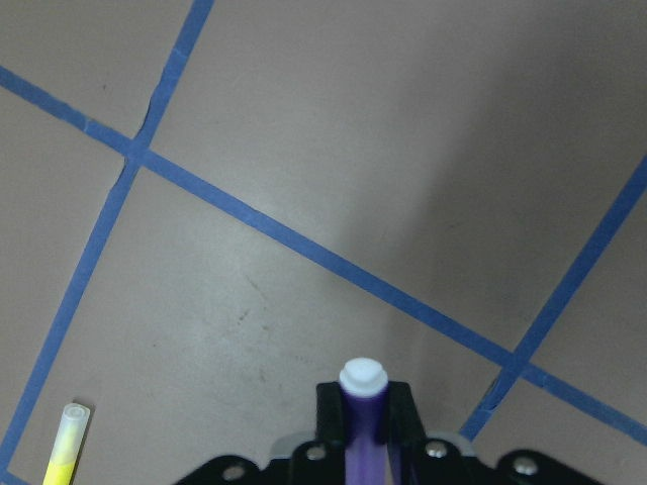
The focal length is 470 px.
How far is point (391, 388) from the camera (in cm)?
14.9
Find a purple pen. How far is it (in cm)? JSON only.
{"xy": [362, 376], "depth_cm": 14.6}
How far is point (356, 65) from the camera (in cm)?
24.2
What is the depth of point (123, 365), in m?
0.29
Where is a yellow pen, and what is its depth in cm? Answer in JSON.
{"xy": [75, 416], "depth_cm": 28.9}
